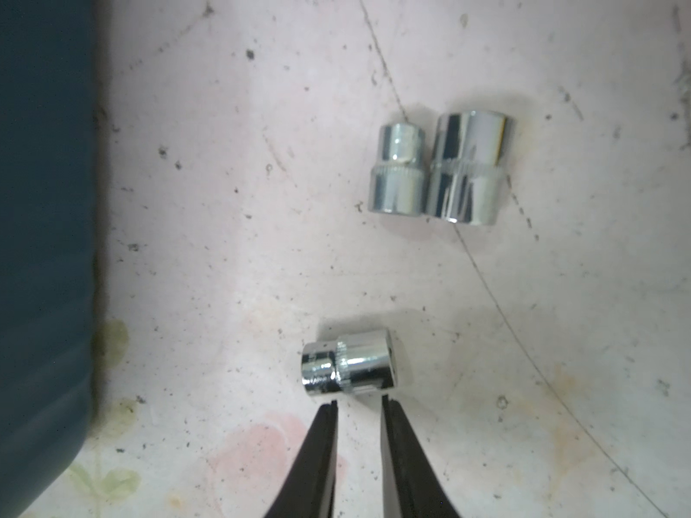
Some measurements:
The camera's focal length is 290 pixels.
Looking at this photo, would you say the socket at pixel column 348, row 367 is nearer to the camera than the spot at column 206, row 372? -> yes
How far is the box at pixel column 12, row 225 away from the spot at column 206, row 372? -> 71 millimetres
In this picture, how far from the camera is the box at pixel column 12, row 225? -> 76 millimetres
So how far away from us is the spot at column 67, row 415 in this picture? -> 108 millimetres
